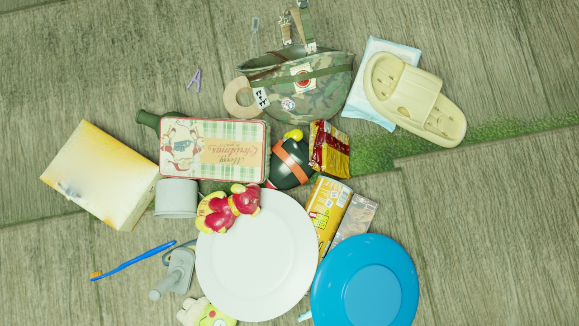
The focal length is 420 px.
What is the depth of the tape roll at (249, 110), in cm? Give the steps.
Edge pixels: (237, 77), (257, 118)
Real size ≈ 9.6 cm
Size in the image = √((257 − 237)² + (118 − 77)²) = 46 px
Distance from the camera = focal length × real size / size in the image = 420 × 9.6 / 46 = 87.7 cm
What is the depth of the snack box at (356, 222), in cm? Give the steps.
Edge pixels: (355, 193), (328, 251)
Real size ≈ 12.5 cm
Size in the image = √((355 − 328)² + (251 − 193)²) = 64 px
Distance from the camera = focal length × real size / size in the image = 420 × 12.5 / 64 = 82.0 cm
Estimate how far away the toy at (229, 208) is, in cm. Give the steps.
Edge pixels: (195, 225), (260, 189)
Real size ≈ 13.6 cm
Size in the image = √((260 − 195)² + (225 − 189)²) = 74 px
Distance from the camera = focal length × real size / size in the image = 420 × 13.6 / 74 = 77.2 cm
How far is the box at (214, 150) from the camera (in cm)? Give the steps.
Edge pixels: (159, 146), (270, 151)
Real size ≈ 20.4 cm
Size in the image = √((270 − 159)² + (151 − 146)²) = 111 px
Distance from the camera = focal length × real size / size in the image = 420 × 20.4 / 111 = 77.2 cm
